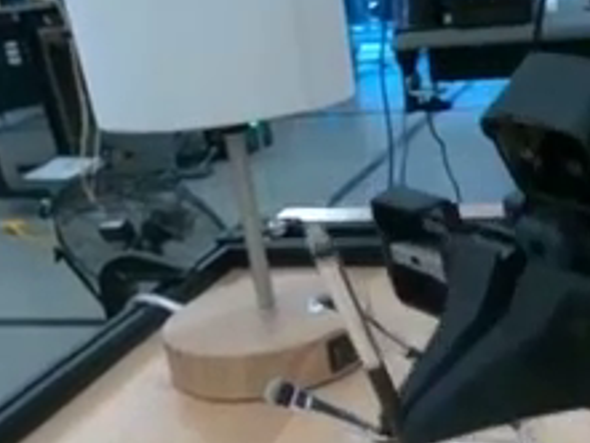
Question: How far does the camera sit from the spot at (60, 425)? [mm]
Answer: 564 mm.

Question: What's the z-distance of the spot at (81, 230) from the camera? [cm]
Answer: 299.9 cm.

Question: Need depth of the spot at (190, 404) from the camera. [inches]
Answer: 22.1 in.

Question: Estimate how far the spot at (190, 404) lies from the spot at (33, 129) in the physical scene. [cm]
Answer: 473.6 cm.

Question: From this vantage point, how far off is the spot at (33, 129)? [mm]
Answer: 5089 mm.

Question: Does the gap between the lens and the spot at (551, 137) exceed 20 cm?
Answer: Yes.

